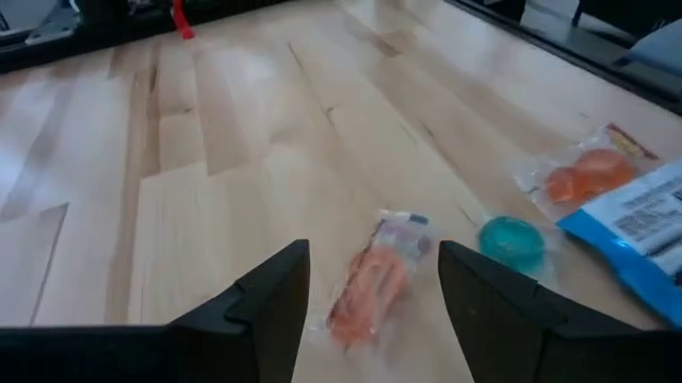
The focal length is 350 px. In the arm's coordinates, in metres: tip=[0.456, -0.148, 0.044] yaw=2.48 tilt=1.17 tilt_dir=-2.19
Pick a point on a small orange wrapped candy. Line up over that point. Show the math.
Small orange wrapped candy: pixel (367, 289)
Spot straight below the gripper: (382, 320)
Error right in the image ~ -0.005 m
Error up in the image ~ 0.014 m
Image right, in the arm's axes = (cos(yaw), sin(yaw)) = (cos(2.48), sin(2.48)) = (-0.789, 0.614)
Image up, in the arm's axes = (-sin(yaw), cos(yaw)) = (-0.614, -0.789)
Move = error right * image right + error up * image up = -0.005 * (-0.789, 0.614) + 0.014 * (-0.614, -0.789) = (-0.005, -0.014) m
New position = tip + move = (0.456, -0.148) + (-0.005, -0.014) = (0.451, -0.162) m
Length of the move = sqrt((-0.005)**2 + (-0.014)**2) = 0.015 m
Lined up before moving (within 0.02 m)? 0.015 < 0.02, so yes
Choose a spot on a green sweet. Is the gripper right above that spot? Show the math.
Green sweet: pixel (512, 239)
Spot straight below the gripper: (382, 320)
Error right in the image ~ 0.058 m
Error up in the image ~ 0.028 m
Image right, in the arm's axes = (cos(yaw), sin(yaw)) = (cos(2.48), sin(2.48)) = (-0.789, 0.614)
Image up, in the arm's axes = (-sin(yaw), cos(yaw)) = (-0.614, -0.789)
Move = error right * image right + error up * image up = 0.058 * (-0.789, 0.614) + 0.028 * (-0.614, -0.789) = (-0.063, 0.014) m
New position = tip + move = (0.456, -0.148) + (-0.063, 0.014) = (0.393, -0.134) m
Length of the move = sqrt((-0.063)**2 + 0.014**2) = 0.065 m
Lined up (within 0.02 m)? 0.065 >= 0.02, so no
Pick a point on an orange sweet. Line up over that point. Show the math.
Orange sweet: pixel (585, 177)
Spot straight below the gripper: (382, 320)
Error right in the image ~ 0.108 m
Error up in the image ~ 0.064 m
Image right, in the arm's axes = (cos(yaw), sin(yaw)) = (cos(2.48), sin(2.48)) = (-0.789, 0.614)
Image up, in the arm's axes = (-sin(yaw), cos(yaw)) = (-0.614, -0.789)
Move = error right * image right + error up * image up = 0.108 * (-0.789, 0.614) + 0.064 * (-0.614, -0.789) = (-0.125, 0.016) m
New position = tip + move = (0.456, -0.148) + (-0.125, 0.016) = (0.331, -0.132) m
Length of the move = sqrt((-0.125)**2 + 0.016**2) = 0.126 m
Lined up before moving (within 0.02 m)? 0.126 >= 0.02, so no
